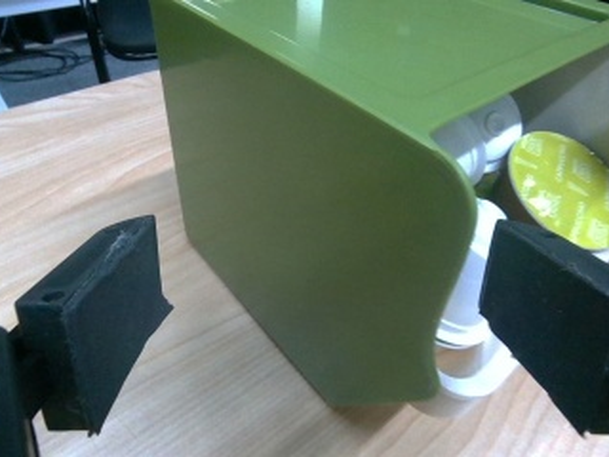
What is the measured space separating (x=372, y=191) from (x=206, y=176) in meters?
0.092

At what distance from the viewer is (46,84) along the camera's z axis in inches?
59.37

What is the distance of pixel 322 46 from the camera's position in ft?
0.394

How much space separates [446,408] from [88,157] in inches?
10.32

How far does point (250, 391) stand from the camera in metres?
0.173

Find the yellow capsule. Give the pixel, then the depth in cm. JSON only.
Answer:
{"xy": [569, 187], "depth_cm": 16.4}

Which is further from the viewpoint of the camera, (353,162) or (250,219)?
(250,219)

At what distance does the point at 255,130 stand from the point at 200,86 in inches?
1.30

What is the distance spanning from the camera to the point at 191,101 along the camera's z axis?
15.2 cm

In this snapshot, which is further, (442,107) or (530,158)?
(530,158)

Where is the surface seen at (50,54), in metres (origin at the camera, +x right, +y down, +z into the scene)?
(-1.064, -0.729, 1.663)

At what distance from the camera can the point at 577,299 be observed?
74mm

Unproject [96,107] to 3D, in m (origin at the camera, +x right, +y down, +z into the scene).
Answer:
(-0.166, -0.096, 0.319)

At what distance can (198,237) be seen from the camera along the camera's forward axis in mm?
209

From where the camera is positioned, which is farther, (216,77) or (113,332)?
(216,77)

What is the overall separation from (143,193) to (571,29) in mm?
225

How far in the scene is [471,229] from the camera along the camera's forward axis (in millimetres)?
81

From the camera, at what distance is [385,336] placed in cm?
11.6
